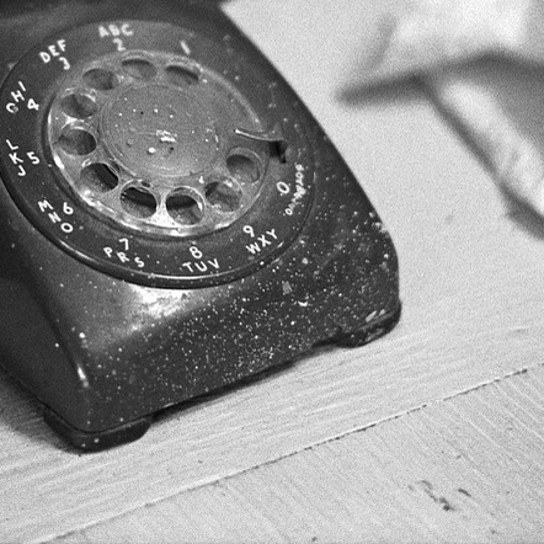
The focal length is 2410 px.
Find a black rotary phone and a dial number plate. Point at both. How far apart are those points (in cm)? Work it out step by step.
Black rotary phone: pixel (68, 132), depth ≈ 78.9 cm
Dial number plate: pixel (152, 155), depth ≈ 78.8 cm
Difference across the image ≈ 2.9 cm
Depth difference = 78.9 - 78.8 = 0.1 cm
Distance = sqrt(difference across the image^2 + depth difference^2) = sqrt(2.9^2 + 0.1^2) = 2.9 cm
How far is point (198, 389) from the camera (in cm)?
75.9
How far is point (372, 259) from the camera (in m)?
0.789
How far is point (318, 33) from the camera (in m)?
0.977
